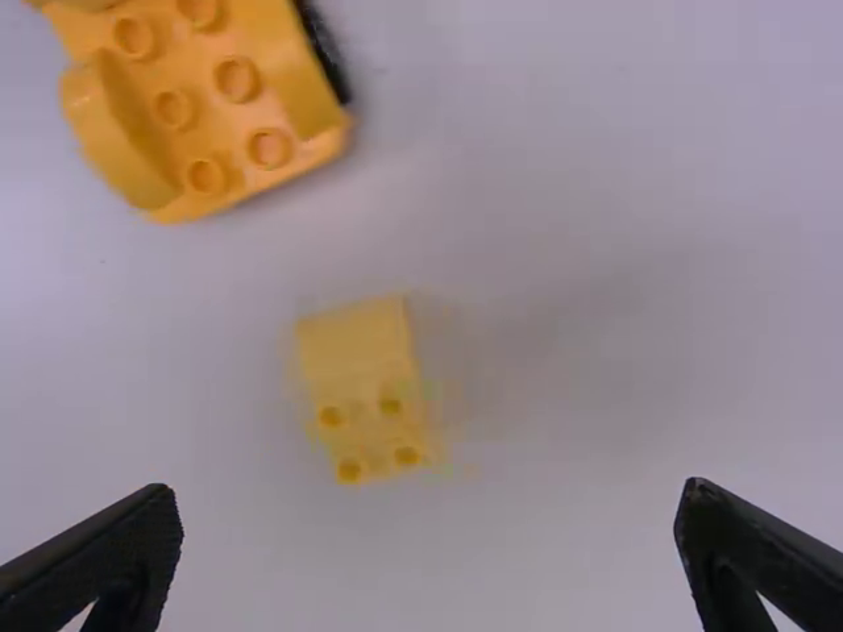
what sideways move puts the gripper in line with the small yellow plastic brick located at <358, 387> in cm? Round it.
left 2cm
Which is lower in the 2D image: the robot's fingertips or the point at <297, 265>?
the robot's fingertips
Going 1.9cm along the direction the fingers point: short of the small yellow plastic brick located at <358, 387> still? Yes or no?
yes
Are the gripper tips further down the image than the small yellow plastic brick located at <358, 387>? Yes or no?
yes
